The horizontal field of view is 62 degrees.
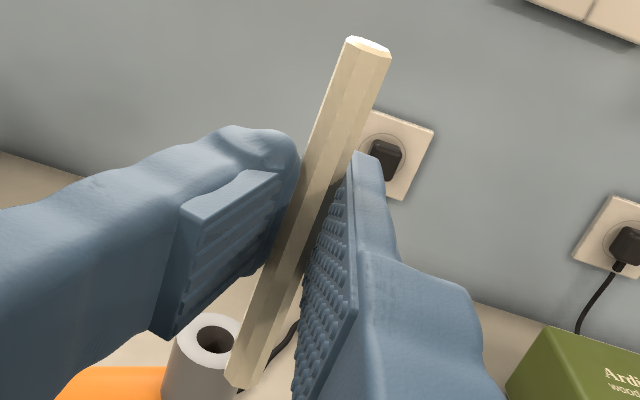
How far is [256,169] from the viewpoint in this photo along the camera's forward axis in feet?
0.368

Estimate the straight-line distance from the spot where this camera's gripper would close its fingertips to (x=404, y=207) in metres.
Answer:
0.454

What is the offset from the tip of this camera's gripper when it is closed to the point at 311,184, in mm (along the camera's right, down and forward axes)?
(-3, -3, -23)

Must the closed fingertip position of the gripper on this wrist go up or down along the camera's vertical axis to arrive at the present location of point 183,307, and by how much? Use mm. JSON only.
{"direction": "down", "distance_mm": 20}

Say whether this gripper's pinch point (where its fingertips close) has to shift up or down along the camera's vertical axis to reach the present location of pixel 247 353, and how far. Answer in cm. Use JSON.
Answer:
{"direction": "down", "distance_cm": 4.2}

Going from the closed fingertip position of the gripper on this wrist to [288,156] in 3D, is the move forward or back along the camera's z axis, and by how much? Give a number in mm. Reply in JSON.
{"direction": "back", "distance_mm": 28}

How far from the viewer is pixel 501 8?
496 millimetres

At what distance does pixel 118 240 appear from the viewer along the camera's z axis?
0.254 ft

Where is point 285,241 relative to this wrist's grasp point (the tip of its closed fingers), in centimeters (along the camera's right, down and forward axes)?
(-0.9, 1.0, -1.6)

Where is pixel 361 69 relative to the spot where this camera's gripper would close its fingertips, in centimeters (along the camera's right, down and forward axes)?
(0.8, -2.6, -3.5)

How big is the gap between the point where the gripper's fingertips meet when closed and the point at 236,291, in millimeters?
375

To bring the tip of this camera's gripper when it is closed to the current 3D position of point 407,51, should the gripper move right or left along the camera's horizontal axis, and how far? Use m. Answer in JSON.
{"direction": "right", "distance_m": 0.084}

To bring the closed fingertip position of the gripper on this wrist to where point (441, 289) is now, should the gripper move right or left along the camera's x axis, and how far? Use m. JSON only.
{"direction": "right", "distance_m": 0.019}

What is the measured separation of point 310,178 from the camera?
12.1 cm

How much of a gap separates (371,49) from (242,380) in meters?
0.096

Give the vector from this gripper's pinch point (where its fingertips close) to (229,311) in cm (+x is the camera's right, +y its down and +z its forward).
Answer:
(-8.1, 9.9, 32.8)

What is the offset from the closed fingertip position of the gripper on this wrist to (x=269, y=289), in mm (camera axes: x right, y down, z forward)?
(-13, 23, -10)

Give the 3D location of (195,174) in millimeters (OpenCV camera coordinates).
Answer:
(-23, -5, 97)
